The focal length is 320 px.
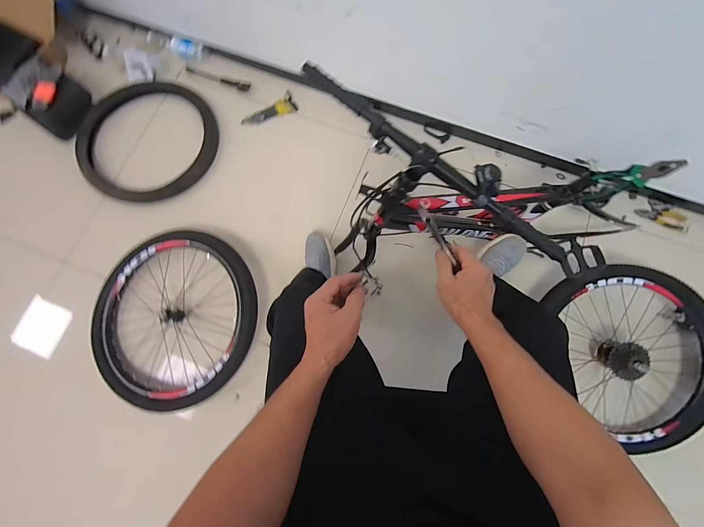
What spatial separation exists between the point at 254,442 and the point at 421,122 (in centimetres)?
115.2

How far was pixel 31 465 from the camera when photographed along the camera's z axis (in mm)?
425

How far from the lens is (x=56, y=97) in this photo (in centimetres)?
109.5

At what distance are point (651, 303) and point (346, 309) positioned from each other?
989 millimetres

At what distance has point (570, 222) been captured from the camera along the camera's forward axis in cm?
112.5

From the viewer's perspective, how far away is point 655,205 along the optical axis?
3.643ft

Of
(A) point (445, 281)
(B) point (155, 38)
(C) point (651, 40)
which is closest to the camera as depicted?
(A) point (445, 281)

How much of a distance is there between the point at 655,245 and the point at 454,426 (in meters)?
1.108

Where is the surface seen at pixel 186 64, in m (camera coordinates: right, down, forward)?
(-0.632, -0.758, 1.224)

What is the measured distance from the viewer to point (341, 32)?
3.187 feet

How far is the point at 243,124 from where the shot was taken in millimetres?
1187

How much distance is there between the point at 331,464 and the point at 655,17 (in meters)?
1.220

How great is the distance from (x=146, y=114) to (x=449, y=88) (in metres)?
1.102

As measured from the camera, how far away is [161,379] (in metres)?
0.946

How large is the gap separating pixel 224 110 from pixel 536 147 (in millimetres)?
1115

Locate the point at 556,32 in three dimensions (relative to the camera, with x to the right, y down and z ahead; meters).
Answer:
(0.543, -0.615, 0.854)

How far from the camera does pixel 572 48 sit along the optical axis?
34.29 inches

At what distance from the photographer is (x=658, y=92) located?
923 mm

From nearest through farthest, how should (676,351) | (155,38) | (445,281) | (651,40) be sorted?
(445,281) < (651,40) < (676,351) < (155,38)

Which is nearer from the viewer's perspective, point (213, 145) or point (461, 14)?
point (461, 14)

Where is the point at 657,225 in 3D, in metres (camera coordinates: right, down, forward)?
(1.042, -0.129, 1.095)

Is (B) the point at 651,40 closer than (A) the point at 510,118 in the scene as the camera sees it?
Yes

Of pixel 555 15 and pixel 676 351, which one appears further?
pixel 676 351
